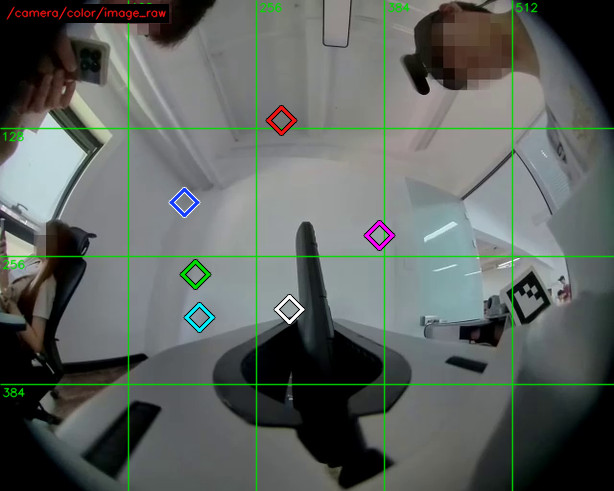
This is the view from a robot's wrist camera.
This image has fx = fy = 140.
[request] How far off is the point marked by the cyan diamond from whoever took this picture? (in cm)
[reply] 92.8 centimetres.
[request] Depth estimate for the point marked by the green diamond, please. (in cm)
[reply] 104.5 centimetres.
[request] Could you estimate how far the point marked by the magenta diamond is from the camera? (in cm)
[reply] 111.6 centimetres.
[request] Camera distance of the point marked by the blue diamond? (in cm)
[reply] 130.5 centimetres.
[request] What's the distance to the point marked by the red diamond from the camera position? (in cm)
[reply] 168.1 centimetres.
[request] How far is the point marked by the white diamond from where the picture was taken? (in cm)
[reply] 95.6 centimetres.
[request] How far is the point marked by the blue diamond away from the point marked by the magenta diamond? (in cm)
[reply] 201.5 centimetres.
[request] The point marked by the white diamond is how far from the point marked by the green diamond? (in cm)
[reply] 85.7 centimetres.
